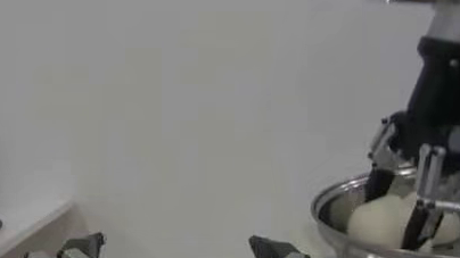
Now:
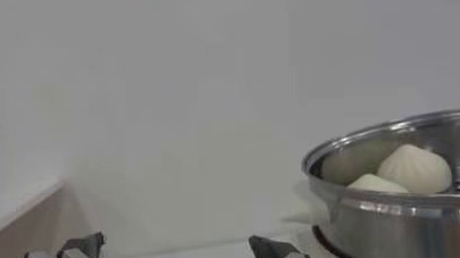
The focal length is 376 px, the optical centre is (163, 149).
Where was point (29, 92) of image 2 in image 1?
[43, 113]
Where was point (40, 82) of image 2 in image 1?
[55, 104]
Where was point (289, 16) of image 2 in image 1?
[303, 53]
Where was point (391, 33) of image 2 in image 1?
[403, 75]
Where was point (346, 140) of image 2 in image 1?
[355, 183]
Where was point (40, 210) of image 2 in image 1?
[47, 230]
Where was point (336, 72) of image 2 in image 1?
[347, 110]
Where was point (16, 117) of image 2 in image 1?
[29, 137]
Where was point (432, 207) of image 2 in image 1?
out of view
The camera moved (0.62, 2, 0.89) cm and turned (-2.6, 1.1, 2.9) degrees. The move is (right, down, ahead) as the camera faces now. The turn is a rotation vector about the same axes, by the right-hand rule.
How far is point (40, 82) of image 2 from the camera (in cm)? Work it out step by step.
Same point in image 1: (55, 104)
Lens distortion: small
Corrected for the turn = (55, 104) rotated by (2.6, -1.1, -2.9) degrees = (44, 92)
Parallax in y = 92 - 82 = 10 px
Pixels from centre = 92 - 149 = -57 px
Depth = (focal length × move down - pixels from centre × move ahead) / parallax = (376 × 2 - (-57) × 0.89) / 10 = (752 - (-50.73)) / 10 = 802.73 / 10 = 80.3 cm
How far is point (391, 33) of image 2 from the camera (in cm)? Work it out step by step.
Same point in image 1: (403, 75)
Lens distortion: small
Corrected for the turn = (403, 75) rotated by (2.6, -1.1, -2.9) degrees = (391, 46)
Parallax in y = 46 - 33 = 13 px
Pixels from centre = 46 - 149 = -103 px
Depth = (focal length × move down - pixels from centre × move ahead) / parallax = (376 × 2 - (-103) × 0.89) / 13 = (752 - (-91.67)) / 13 = 843.67 / 13 = 64.9 cm
